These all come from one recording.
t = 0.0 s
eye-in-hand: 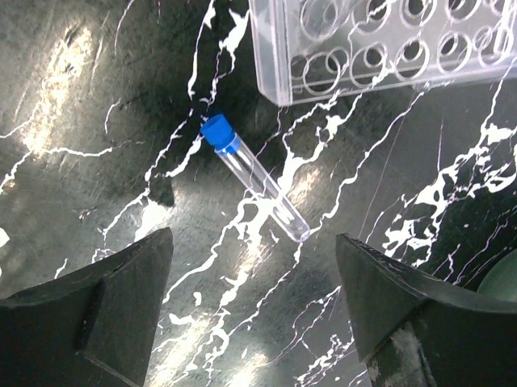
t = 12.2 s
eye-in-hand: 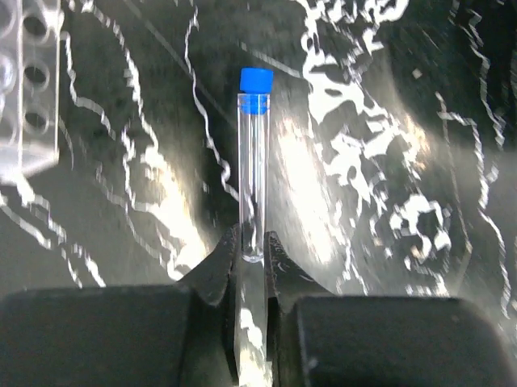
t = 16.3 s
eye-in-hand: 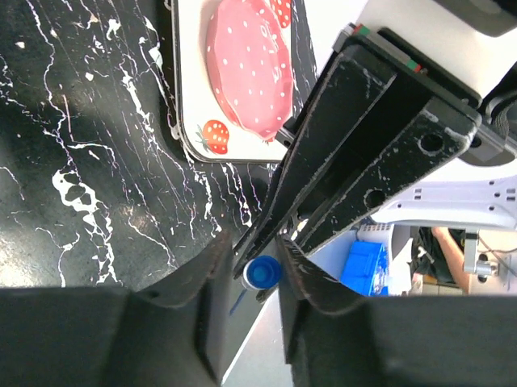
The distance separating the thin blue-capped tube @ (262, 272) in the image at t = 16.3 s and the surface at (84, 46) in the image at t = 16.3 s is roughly 248 millimetres.
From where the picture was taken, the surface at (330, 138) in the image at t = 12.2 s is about 160 millimetres away.
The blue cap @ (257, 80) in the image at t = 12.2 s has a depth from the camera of 119 millimetres.
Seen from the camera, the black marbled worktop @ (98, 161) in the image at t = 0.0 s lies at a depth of 146 millimetres.
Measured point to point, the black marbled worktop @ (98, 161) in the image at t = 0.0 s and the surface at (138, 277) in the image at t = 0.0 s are 71 millimetres apart.
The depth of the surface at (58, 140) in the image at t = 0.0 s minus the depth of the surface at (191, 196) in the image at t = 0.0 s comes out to -27 millimetres.
